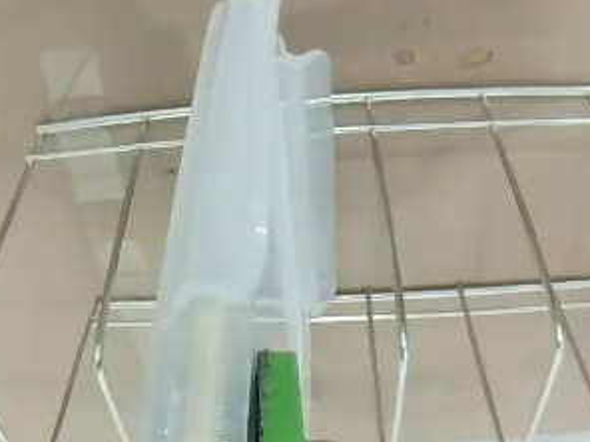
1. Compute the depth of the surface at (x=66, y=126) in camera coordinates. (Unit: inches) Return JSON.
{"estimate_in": 9.4}
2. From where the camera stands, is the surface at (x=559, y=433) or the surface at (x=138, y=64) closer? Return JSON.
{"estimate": "surface at (x=138, y=64)"}
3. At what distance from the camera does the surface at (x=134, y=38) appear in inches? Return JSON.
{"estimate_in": 8.6}
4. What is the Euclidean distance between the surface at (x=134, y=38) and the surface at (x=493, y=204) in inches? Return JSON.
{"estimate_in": 5.5}
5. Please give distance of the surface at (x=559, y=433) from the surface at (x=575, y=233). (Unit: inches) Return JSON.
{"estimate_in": 5.7}
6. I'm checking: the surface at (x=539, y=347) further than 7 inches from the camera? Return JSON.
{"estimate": true}
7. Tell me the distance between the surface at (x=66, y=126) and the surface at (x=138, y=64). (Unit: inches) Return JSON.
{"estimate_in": 1.4}
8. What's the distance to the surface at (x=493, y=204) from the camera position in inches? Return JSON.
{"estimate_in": 10.3}
